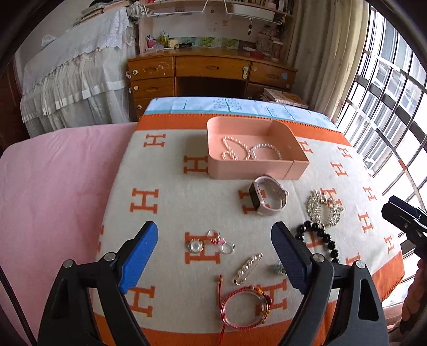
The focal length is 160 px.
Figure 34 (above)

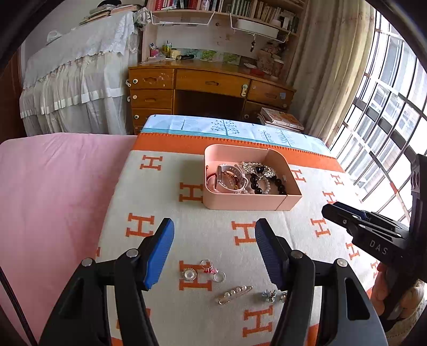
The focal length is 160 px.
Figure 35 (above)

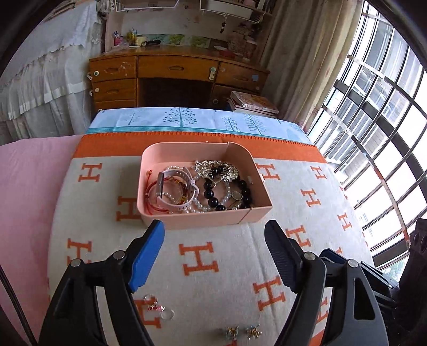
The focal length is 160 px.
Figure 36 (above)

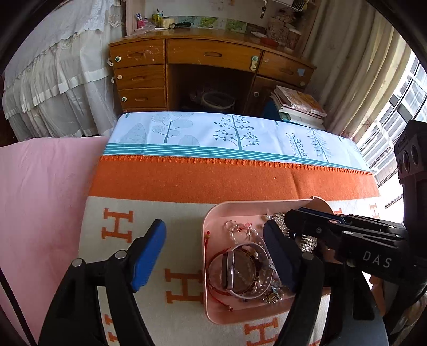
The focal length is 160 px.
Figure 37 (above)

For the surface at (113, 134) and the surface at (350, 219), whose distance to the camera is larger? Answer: the surface at (113, 134)
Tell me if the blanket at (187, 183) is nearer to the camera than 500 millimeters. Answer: yes
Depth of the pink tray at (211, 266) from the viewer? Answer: 171 millimeters
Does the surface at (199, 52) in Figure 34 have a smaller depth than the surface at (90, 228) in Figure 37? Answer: no
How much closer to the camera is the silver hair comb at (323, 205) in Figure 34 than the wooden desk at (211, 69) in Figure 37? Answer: 745 millimeters
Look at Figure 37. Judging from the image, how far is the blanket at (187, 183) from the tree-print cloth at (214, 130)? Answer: 122 millimeters
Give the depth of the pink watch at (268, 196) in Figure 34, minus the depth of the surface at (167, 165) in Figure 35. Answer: -76 millimeters
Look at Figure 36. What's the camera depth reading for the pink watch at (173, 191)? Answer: 246 millimeters
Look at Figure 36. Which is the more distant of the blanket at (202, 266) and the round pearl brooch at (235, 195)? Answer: the round pearl brooch
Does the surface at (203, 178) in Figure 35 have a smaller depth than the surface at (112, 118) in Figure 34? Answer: yes
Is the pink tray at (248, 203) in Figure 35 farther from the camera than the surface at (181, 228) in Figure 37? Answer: yes
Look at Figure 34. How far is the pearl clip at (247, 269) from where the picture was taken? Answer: 187 millimeters
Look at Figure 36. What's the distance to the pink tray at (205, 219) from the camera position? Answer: 205 millimeters
